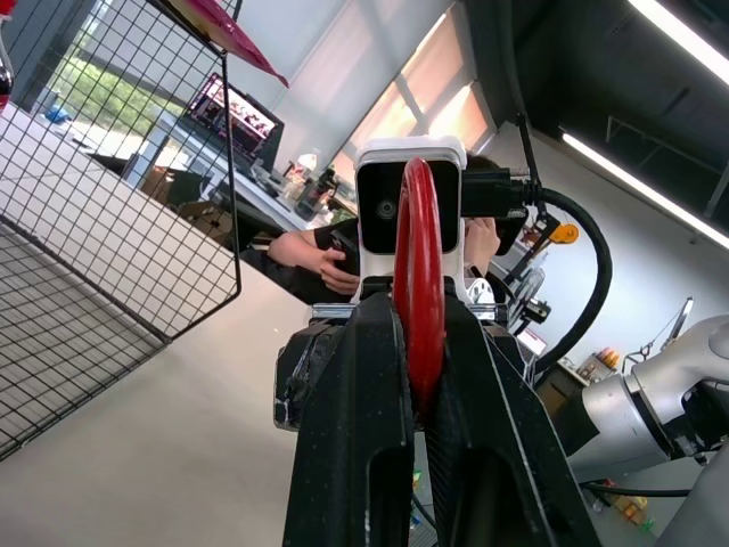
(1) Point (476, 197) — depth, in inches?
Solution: Depth: 7.0 in.
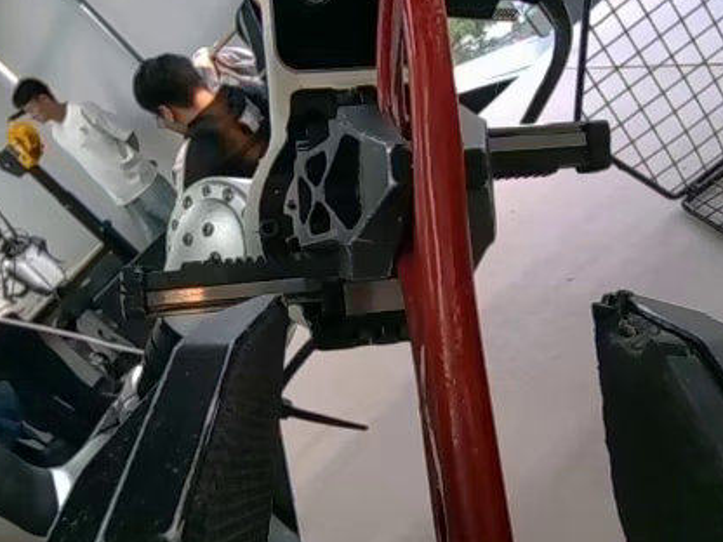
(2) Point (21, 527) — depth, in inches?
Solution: Depth: 12.5 in.
